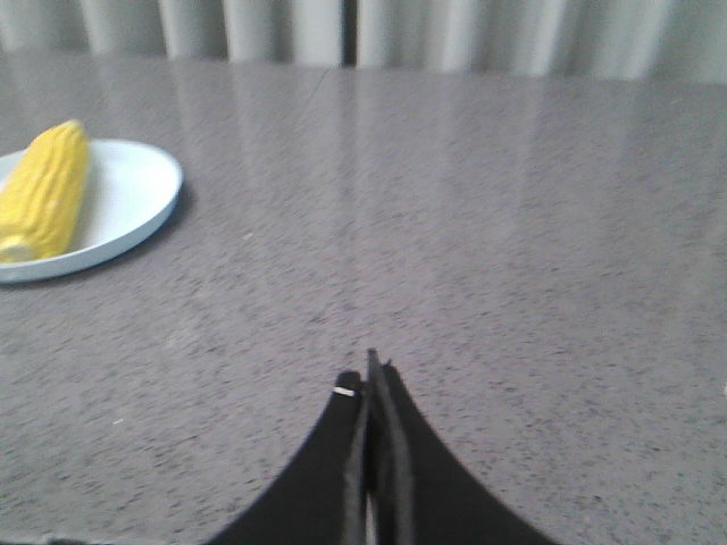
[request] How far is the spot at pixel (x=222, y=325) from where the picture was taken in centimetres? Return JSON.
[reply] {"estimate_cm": 33.8}
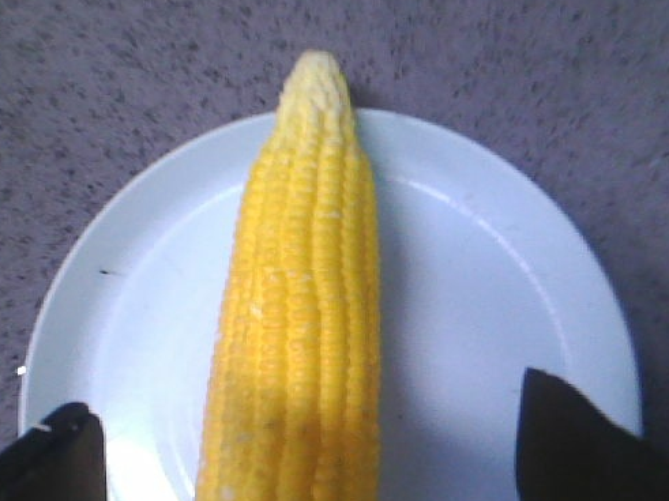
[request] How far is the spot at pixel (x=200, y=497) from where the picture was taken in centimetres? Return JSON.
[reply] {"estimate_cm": 17.5}
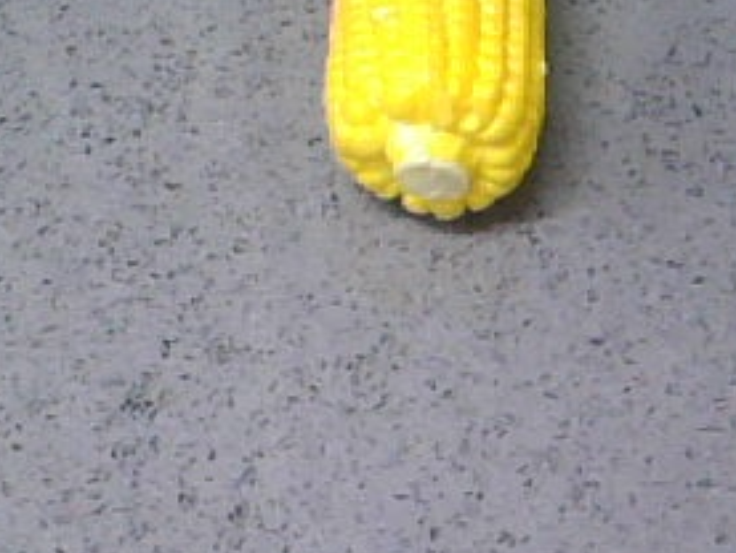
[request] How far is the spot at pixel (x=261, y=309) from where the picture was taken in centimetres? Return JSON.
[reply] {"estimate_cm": 30.4}
